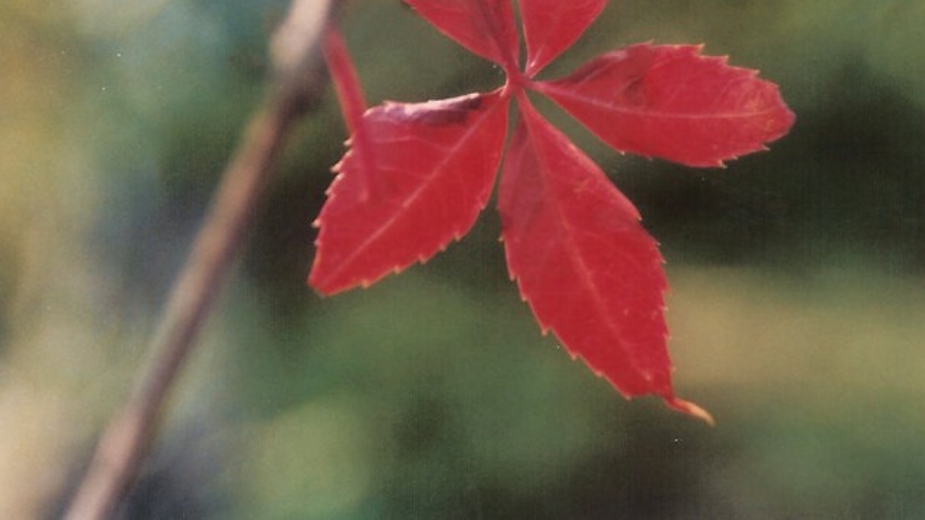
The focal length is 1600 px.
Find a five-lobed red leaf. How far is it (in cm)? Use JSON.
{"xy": [543, 169], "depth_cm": 21.4}
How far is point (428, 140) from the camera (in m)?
0.211
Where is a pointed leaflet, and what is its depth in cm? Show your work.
Pixel: (587, 261)
Endpoints: (520, 97), (708, 419)
Apparent size = sqrt((708 - 520)**2 + (419 - 97)**2) = 373 px
Real size ~ 5.0 cm
Distance = focal length * real size / apparent size = 1600 * 5.0 / 373 = 21.4 cm
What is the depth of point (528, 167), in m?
0.214
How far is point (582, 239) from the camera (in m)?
0.214
